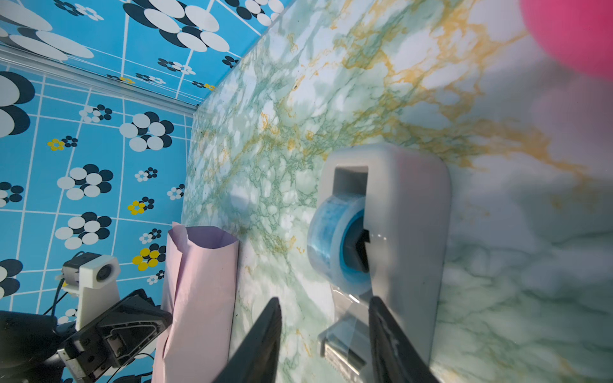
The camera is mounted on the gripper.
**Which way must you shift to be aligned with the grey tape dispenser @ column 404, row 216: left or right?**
Right.

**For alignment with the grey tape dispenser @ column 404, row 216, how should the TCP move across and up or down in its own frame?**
3.5 cm to the right; 3.5 cm up.

